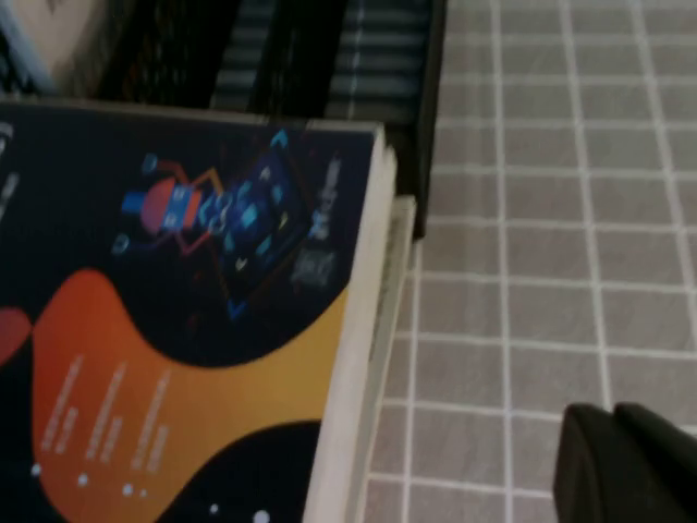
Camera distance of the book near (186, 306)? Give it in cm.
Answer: 24.1 centimeters
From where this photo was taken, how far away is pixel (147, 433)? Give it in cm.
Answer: 22.2 centimeters
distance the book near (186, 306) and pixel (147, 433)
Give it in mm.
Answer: 46 millimeters
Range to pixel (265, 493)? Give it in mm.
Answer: 210 millimeters
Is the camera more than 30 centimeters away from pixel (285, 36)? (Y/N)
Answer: Y
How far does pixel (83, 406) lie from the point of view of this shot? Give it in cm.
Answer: 22.8 centimeters
